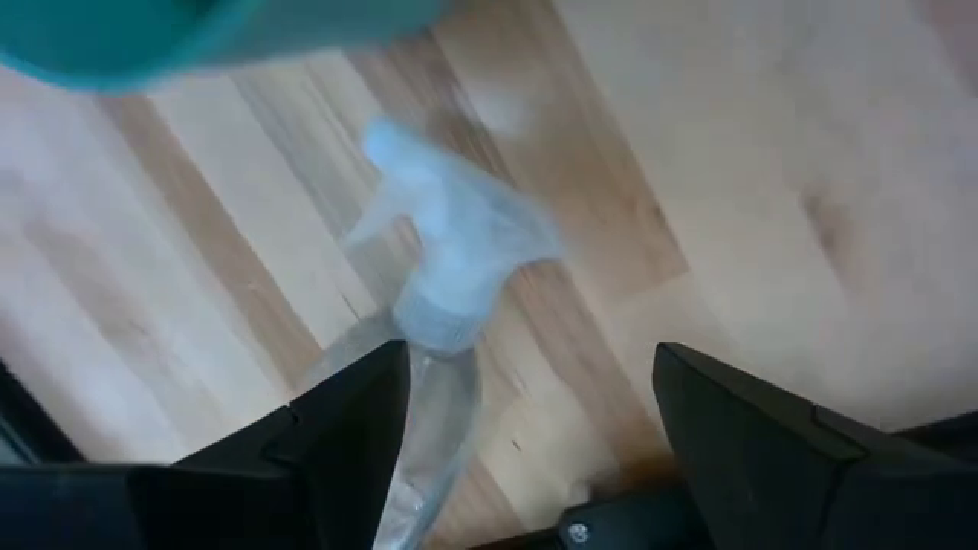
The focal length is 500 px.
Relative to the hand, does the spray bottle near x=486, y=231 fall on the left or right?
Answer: left
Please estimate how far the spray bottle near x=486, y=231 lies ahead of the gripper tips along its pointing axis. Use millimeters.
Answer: 91 millimeters
